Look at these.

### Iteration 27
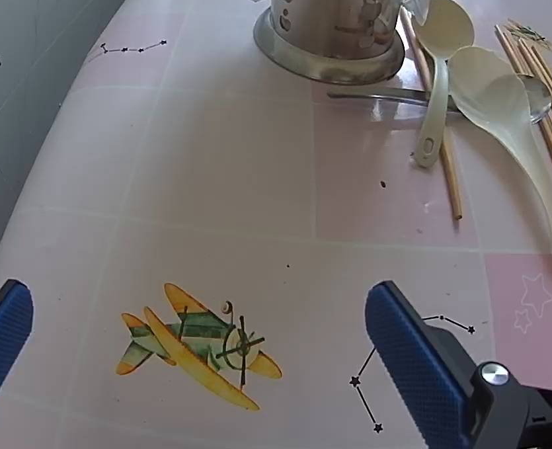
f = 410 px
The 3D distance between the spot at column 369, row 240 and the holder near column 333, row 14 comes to 14.2 centimetres.
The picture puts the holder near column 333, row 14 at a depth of 23.4 centimetres.

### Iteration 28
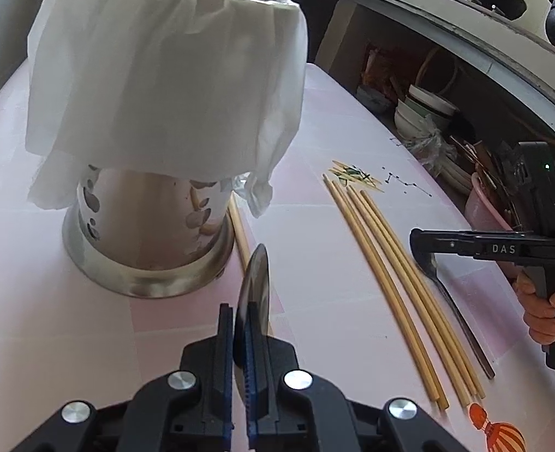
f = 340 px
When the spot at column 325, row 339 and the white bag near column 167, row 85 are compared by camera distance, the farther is the spot at column 325, row 339.
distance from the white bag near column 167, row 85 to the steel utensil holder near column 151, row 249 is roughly 10.1 centimetres

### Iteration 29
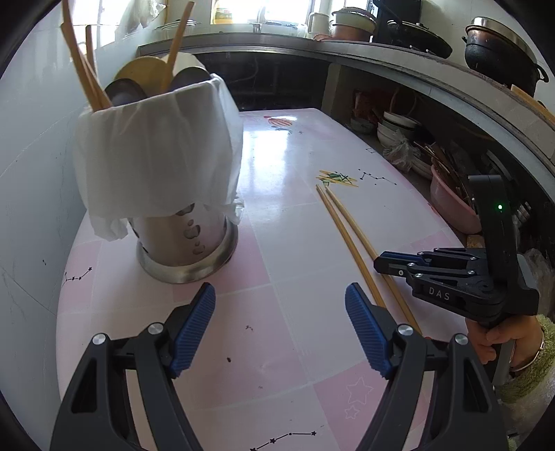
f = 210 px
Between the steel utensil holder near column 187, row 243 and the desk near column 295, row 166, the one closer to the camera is the steel utensil holder.
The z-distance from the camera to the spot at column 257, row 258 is 21.9 centimetres.
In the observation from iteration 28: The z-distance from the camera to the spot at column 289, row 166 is 34.5 centimetres.
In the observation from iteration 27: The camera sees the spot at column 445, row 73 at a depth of 25.3 centimetres.
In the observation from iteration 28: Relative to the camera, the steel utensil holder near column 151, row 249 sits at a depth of 17.3 centimetres.
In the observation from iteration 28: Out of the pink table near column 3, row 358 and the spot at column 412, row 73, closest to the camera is the pink table near column 3, row 358.
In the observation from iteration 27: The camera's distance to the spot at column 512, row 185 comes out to 23.6 centimetres.
